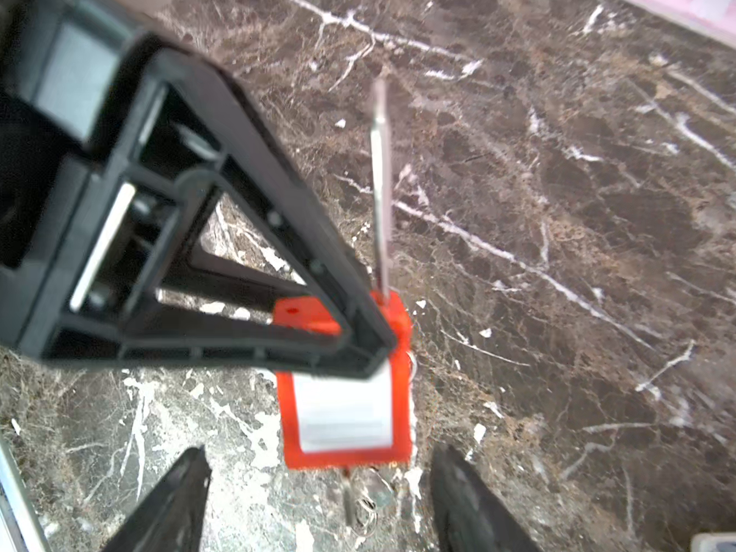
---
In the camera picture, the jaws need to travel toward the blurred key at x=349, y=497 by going down.
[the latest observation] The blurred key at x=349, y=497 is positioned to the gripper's right.
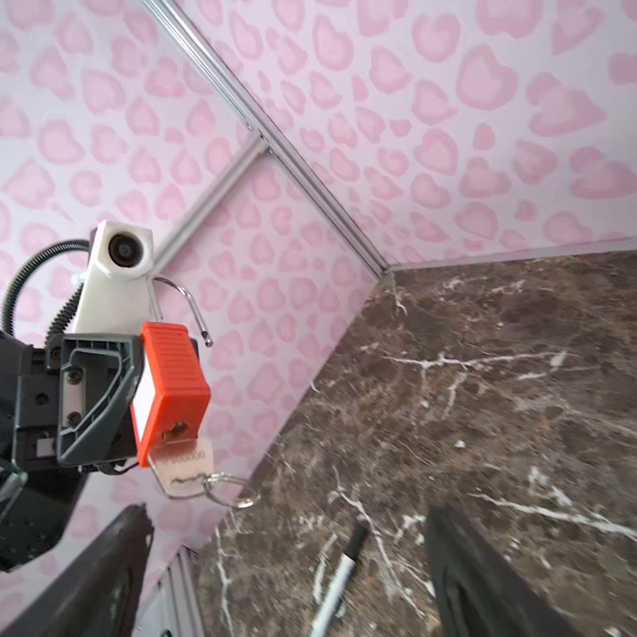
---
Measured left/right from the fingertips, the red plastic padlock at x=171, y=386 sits 0.041 meters left.
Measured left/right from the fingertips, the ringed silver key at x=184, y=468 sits 0.039 meters left.
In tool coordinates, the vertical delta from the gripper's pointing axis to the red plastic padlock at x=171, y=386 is 0.006 meters up.
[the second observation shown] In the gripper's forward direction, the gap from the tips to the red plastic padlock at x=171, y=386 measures 0.048 meters.
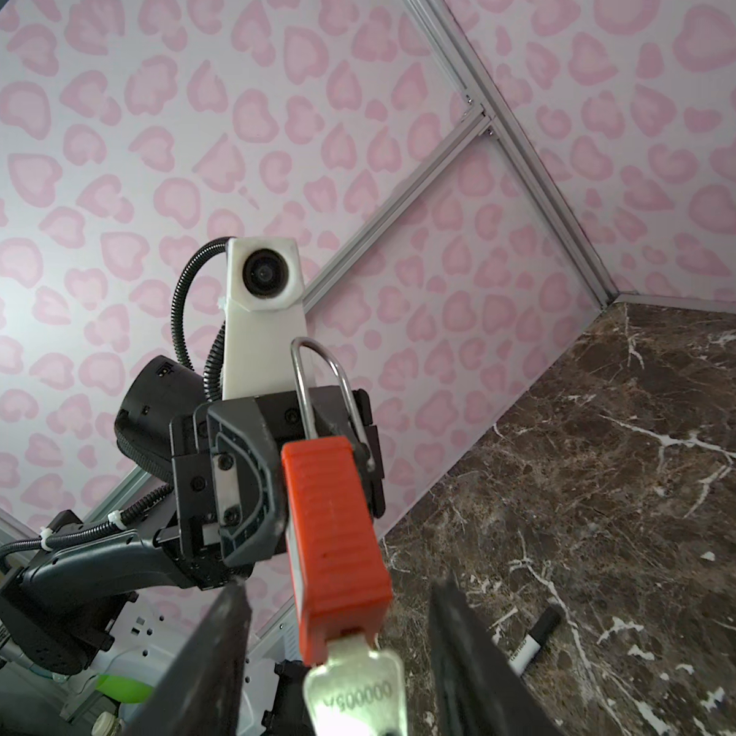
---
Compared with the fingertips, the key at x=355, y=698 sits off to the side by 0.006 meters right.
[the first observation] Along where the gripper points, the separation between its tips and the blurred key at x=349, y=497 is 0.103 meters.
